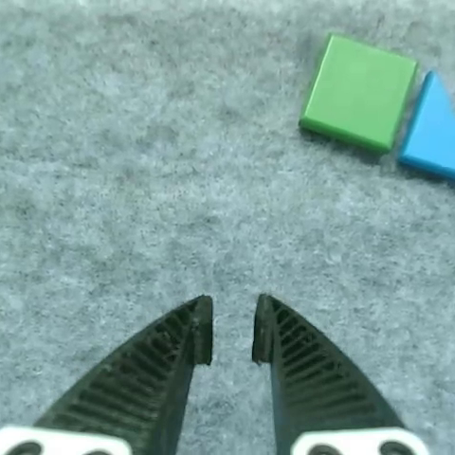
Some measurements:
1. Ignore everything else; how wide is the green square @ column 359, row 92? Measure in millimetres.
35 millimetres
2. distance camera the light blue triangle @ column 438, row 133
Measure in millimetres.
162 millimetres
